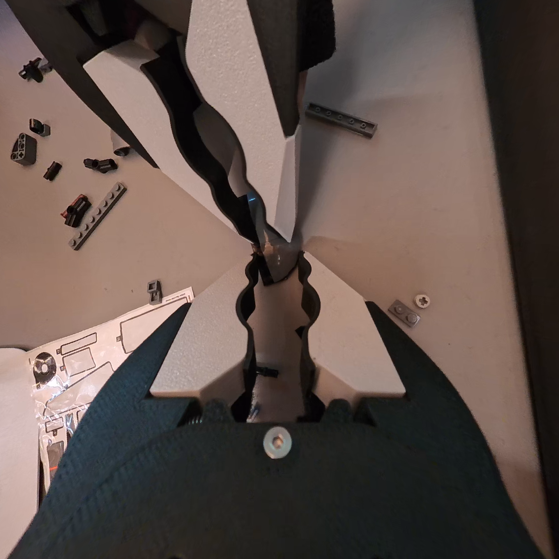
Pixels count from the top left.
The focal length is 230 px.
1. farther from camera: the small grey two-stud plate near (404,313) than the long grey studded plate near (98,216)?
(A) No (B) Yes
A
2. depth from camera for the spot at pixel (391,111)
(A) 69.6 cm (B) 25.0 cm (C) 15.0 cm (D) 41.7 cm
C
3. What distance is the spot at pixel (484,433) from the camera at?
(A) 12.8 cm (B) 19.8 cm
A
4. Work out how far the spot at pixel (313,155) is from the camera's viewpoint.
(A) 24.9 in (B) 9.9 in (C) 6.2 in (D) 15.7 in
C
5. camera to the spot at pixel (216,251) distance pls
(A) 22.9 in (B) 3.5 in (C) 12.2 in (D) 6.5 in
D
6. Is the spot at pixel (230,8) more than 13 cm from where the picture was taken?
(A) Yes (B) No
B
